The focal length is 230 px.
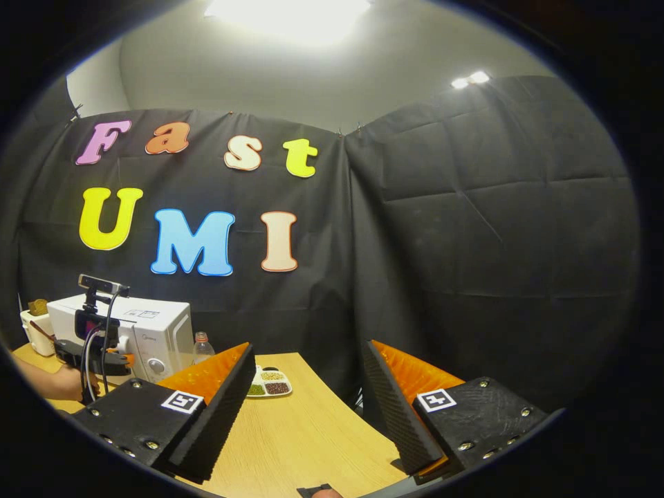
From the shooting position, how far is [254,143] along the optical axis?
1.020m

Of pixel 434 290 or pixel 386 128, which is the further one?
pixel 386 128

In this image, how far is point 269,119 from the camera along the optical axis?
43.52 inches

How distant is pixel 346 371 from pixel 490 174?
1.118 meters

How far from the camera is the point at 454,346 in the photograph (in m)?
0.565

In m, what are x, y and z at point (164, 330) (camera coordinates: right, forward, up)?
(-0.353, 0.346, -0.200)

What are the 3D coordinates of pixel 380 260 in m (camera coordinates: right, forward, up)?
(0.190, 0.863, -0.050)

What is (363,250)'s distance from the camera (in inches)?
35.85

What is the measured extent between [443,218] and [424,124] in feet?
1.538

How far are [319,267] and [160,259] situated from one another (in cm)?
71.4

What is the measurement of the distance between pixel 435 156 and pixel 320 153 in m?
0.709

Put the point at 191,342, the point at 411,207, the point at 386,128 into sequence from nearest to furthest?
the point at 191,342, the point at 411,207, the point at 386,128

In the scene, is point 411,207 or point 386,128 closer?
point 411,207

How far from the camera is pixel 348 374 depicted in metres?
0.965

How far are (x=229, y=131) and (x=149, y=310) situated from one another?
1078 millimetres

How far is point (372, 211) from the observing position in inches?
36.66

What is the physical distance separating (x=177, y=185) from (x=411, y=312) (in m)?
1.151

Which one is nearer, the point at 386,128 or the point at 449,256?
the point at 449,256

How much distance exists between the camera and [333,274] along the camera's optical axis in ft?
3.308

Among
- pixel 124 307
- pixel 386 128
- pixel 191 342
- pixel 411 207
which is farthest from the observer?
pixel 386 128

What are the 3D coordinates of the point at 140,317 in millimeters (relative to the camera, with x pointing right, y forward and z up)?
(-459, 368, -190)

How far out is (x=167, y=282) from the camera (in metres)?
0.723

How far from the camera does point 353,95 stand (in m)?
1.449
